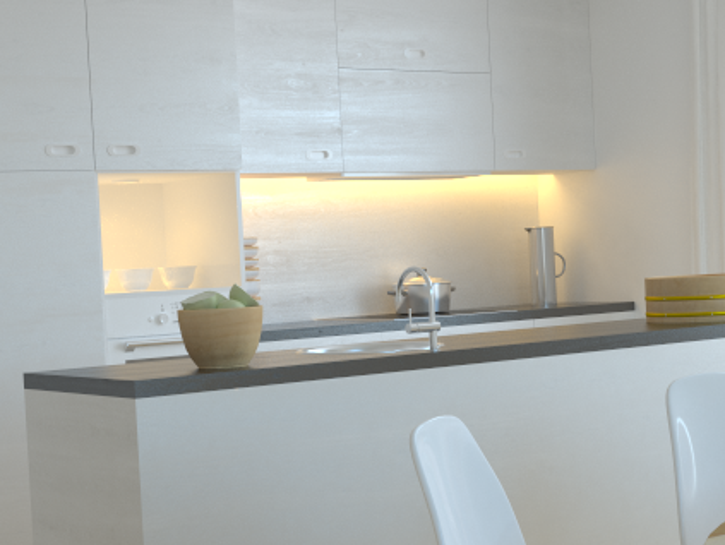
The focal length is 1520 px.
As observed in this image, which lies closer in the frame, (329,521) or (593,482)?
(329,521)

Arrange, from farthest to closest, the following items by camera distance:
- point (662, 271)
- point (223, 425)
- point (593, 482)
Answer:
point (662, 271) → point (593, 482) → point (223, 425)

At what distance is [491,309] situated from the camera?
671cm

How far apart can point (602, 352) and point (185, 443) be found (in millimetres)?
1305

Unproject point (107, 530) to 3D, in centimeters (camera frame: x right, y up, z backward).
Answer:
(-58, -59, -343)

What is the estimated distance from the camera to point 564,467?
403cm

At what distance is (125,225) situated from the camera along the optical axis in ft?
19.5

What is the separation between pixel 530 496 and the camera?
396 centimetres

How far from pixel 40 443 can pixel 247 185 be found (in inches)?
107

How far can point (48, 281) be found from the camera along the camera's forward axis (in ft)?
16.8

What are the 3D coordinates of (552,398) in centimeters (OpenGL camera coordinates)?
(50, -33, -401)

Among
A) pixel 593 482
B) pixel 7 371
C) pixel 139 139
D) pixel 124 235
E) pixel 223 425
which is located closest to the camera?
pixel 223 425

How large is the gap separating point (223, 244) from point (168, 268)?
0.23 metres

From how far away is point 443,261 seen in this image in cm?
689

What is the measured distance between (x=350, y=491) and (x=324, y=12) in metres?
2.89

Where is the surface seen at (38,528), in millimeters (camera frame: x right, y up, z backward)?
(-809, -640, -3743)

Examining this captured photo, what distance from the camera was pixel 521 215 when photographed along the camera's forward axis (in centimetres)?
718

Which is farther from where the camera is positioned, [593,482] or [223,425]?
[593,482]

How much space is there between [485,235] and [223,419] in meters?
3.76

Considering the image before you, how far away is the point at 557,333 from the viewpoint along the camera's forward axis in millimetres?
4379

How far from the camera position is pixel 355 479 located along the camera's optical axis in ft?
11.9

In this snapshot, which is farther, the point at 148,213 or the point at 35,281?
the point at 148,213

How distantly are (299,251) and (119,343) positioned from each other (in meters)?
1.33
